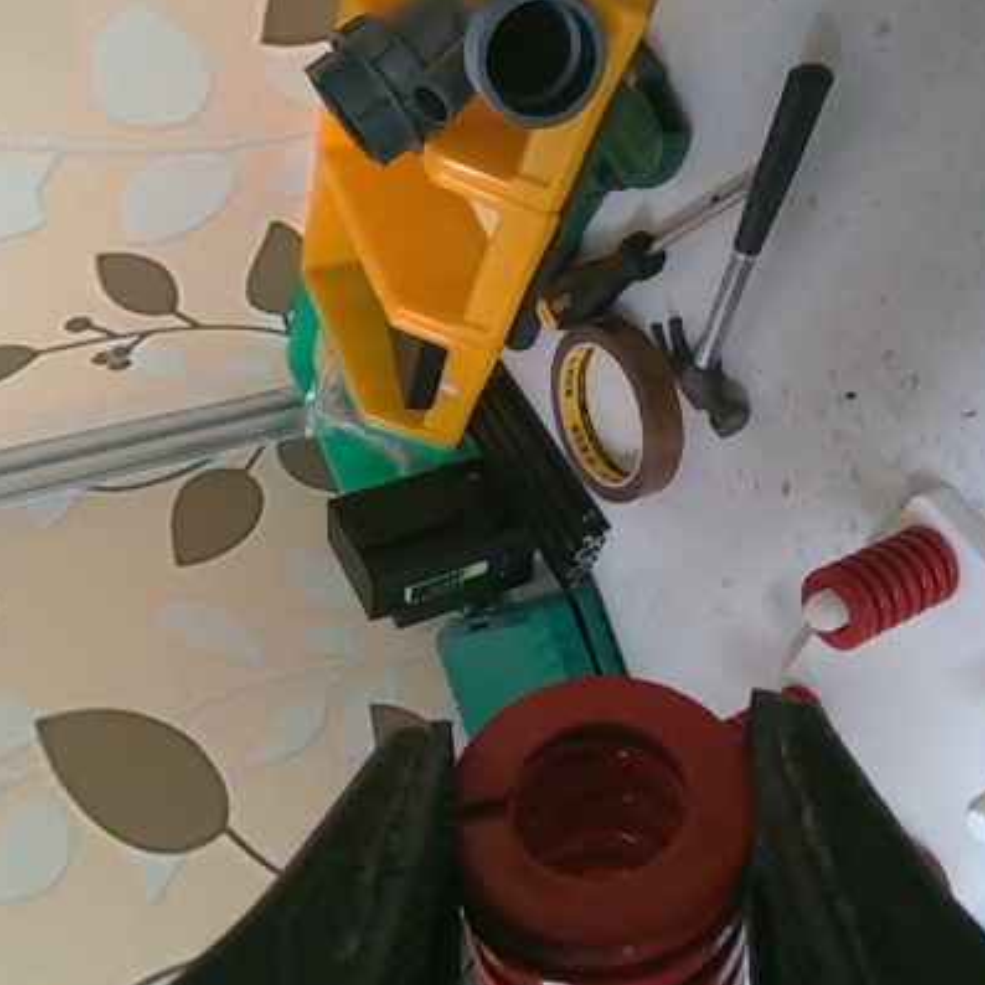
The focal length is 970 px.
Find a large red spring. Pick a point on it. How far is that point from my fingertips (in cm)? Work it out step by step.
Where the fingertips would meet: pixel (585, 757), depth ≈ 9.6 cm
Large red spring: pixel (601, 790), depth ≈ 9.7 cm
Forward = object depth − fingertip depth = 9.7 − 9.6 = 0.1 cm
Right of the fingertips ≈ 0.2 cm
Down from the fingertips ≈ 0.4 cm
Distance = √(forward² + right² + down²) = √(0.1² + 0.2² + 0.4²) = 0.5 cm
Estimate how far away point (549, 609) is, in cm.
59.5
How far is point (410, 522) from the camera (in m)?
0.633
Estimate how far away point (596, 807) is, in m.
0.098
